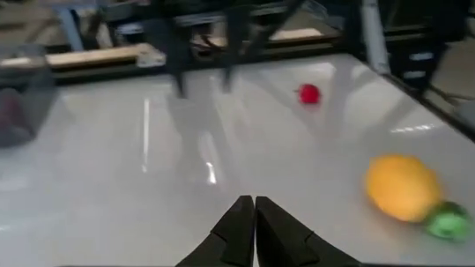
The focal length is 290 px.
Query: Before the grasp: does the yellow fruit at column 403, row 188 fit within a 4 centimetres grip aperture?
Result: Nope
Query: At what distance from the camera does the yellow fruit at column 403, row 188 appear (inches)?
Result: Roughly 9.9 inches.
